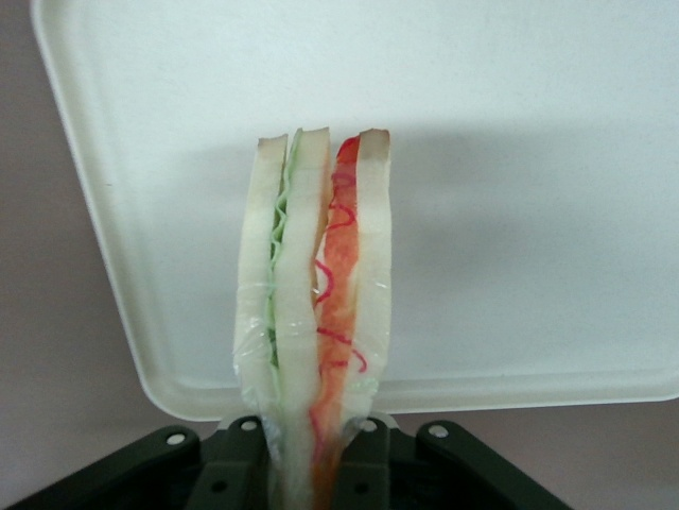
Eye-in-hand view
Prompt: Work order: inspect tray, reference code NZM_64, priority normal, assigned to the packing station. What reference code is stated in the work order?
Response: NZM_64

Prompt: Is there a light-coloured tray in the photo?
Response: Yes, there is a light-coloured tray in the photo.

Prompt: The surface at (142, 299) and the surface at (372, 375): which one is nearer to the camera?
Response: the surface at (372, 375)

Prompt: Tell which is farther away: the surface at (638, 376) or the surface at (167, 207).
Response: the surface at (638, 376)

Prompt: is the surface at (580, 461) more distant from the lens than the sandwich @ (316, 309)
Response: yes

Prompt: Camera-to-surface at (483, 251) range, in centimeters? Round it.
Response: about 25 cm

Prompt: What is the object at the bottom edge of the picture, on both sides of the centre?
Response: It is a black gripper with two jaws.

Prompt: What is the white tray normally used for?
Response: Holding or carrying items

